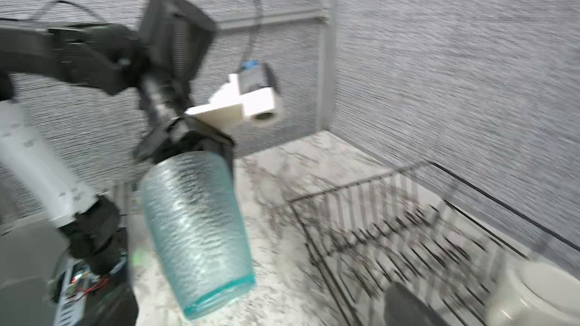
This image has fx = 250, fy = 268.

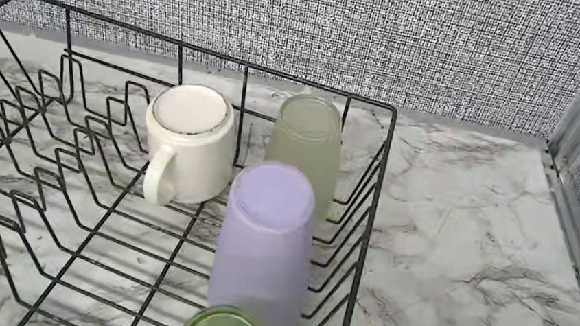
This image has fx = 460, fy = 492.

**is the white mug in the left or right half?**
left

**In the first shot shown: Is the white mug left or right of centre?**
right

